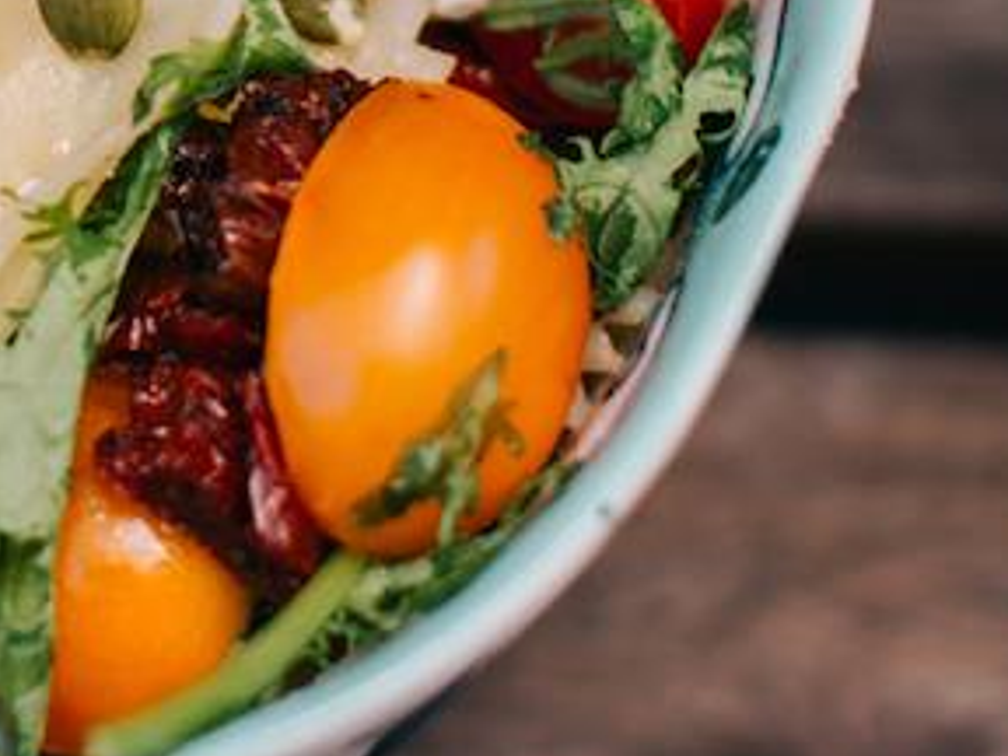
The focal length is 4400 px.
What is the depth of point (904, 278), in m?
0.385
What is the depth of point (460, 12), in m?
0.323
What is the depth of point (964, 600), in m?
0.359
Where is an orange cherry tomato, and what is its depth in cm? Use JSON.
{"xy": [421, 306], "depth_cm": 29.4}
